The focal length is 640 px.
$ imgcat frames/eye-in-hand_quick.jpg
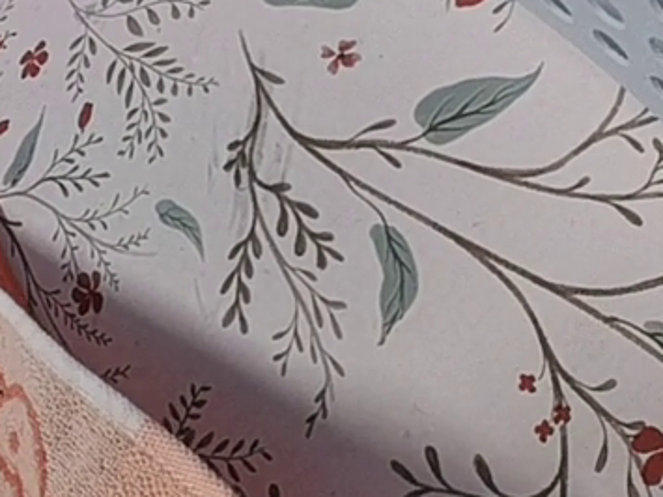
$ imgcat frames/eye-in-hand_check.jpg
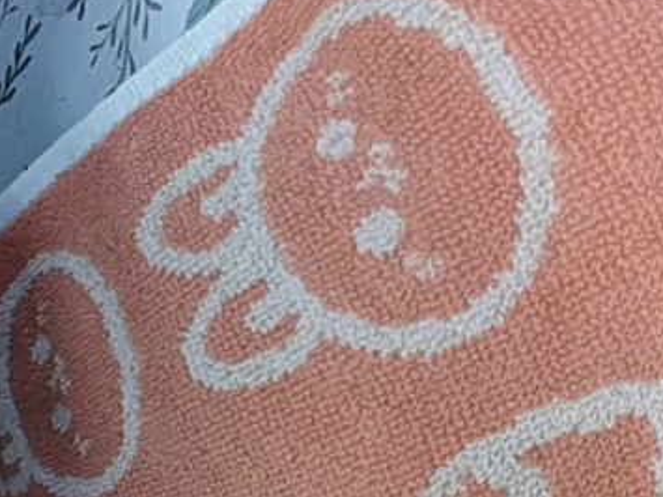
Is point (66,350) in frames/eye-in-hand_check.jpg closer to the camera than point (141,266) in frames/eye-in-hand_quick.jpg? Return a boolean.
true

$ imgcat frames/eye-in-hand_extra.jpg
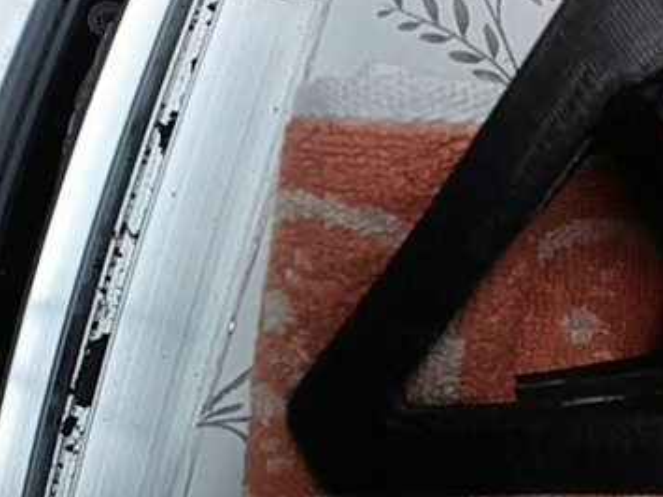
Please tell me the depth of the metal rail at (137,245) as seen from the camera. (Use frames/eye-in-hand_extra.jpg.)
11.8 centimeters

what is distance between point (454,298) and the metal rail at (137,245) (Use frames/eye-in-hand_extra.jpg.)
6.8 centimeters

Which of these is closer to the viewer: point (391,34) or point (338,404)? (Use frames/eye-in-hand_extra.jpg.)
point (338,404)

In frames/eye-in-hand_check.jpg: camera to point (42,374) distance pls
12.3 centimeters

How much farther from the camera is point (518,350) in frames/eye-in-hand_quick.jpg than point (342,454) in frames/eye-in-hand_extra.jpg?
5.2 centimeters

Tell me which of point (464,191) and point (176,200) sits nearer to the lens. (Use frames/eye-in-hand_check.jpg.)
point (464,191)

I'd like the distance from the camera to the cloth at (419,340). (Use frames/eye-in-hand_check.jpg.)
8.3 centimeters

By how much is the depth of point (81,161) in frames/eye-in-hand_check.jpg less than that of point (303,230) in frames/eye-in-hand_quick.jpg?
3.8 centimeters

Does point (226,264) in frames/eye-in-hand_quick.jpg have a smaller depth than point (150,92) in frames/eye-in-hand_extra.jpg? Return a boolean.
false

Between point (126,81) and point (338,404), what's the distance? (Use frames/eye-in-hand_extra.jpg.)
8.0 centimeters

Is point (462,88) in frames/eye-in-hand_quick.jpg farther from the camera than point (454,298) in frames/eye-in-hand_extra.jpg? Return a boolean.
true

